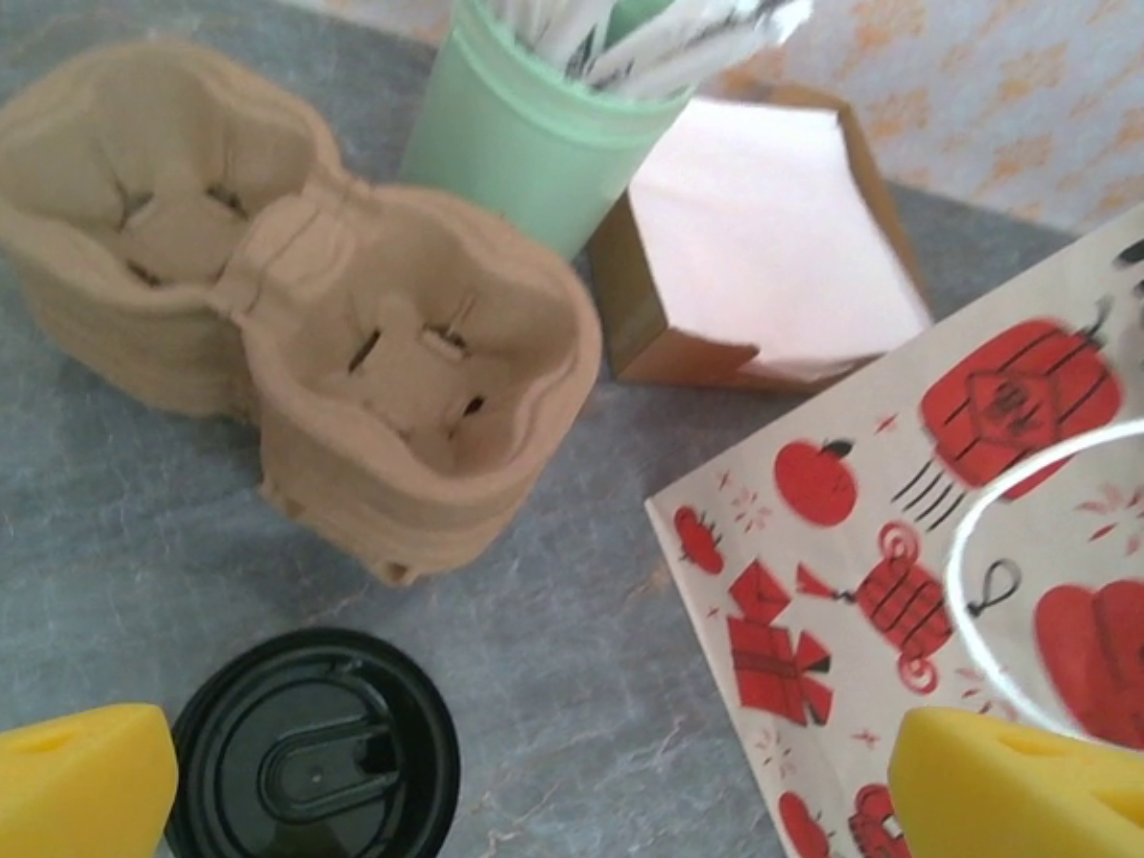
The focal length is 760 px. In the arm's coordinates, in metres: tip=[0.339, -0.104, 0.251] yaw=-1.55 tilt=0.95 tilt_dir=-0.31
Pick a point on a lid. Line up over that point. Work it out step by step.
Lid: pixel (313, 768)
Where the gripper would land: (308, 780)
Offset right in the picture ≈ 0.001 m
Offset up in the picture ≈ 0.004 m
Picture right, in the arm's axes = (cos(yaw), sin(yaw)) = (cos(-1.55), sin(-1.55)) = (0.021, -1.000)
Picture up, in the arm's axes = (-sin(yaw), cos(yaw)) = (1.000, 0.021)
Move = offset right * picture right + offset up * picture up = 0.001 * (0.021, -1.000) + 0.004 * (1.000, 0.021) = (0.004, -0.001) m
Goal = tip + move = (0.339, -0.104) + (0.004, -0.001) = (0.343, -0.105) m
Length of the move = sqrt(0.004^2 + (-0.001)^2) = 0.004 m
Lined up before moving (within 0.02 m)? 0.004 < 0.02, so yes
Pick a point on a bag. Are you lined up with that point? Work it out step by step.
Bag: pixel (876, 557)
Where the gripper would land: (308, 780)
Offset right in the picture ≈ 0.194 m
Offset up in the picture ≈ 0.078 m
Picture right, in the arm's axes = (cos(yaw), sin(yaw)) = (cos(-1.55), sin(-1.55)) = (0.021, -1.000)
Picture up, in the arm's axes = (-sin(yaw), cos(yaw)) = (1.000, 0.021)
Move = offset right * picture right + offset up * picture up = 0.194 * (0.021, -1.000) + 0.078 * (1.000, 0.021) = (0.082, -0.192) m
Goal = tip + move = (0.339, -0.104) + (0.082, -0.192) = (0.421, -0.296) m
Length of the move = sqrt(0.082^2 + (-0.192)^2) = 0.209 m
Lined up (within 0.02 m)? 0.209 >= 0.02, so no
